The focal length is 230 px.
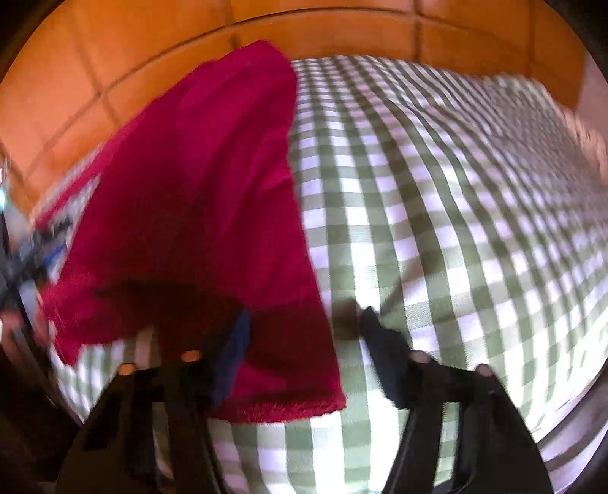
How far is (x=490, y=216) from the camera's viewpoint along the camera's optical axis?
123mm

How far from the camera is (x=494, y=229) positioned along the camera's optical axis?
0.385ft

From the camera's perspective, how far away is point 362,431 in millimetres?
87

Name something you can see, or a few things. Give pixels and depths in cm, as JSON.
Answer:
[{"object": "garment", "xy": [198, 198], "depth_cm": 14.2}, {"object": "checked cloth", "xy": [436, 227], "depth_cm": 12.0}]

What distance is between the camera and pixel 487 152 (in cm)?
15.7

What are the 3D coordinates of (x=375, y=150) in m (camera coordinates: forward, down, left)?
(0.171, -0.087, -0.059)

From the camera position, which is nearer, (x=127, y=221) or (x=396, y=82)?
(x=127, y=221)

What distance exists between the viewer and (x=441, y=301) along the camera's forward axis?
0.10m

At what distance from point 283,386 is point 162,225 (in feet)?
0.40

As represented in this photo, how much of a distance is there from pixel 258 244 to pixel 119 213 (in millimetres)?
123

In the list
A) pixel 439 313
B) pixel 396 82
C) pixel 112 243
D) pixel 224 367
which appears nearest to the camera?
pixel 224 367

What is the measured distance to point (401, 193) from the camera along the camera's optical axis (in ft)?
0.47

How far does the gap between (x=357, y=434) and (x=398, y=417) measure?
0.070 feet

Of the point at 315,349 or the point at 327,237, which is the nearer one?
the point at 315,349

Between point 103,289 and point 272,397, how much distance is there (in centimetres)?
13.4

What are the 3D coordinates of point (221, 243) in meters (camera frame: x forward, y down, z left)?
(0.127, -0.007, 0.047)

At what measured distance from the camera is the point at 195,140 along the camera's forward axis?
0.541 feet

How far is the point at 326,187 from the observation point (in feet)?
0.51
